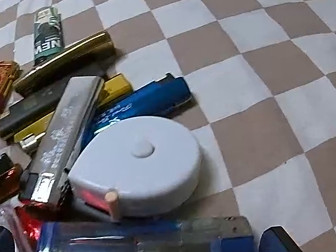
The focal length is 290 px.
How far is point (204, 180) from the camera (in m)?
0.13
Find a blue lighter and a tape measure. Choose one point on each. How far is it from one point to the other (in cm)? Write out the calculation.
Blue lighter: pixel (145, 247), depth ≈ 10.4 cm
Tape measure: pixel (140, 170), depth ≈ 11.8 cm
Gap in the image plane ≈ 2.8 cm
Depth gap = 11.8 − 10.4 = 1.4 cm
Straight-line distance = √(gap in the image plane² + depth gap²) = √(2.8² + 1.4²) = 3.1 cm
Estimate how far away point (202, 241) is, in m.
0.10
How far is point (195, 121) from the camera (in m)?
0.15
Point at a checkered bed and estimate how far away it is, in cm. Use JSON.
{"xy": [299, 114], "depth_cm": 13.3}
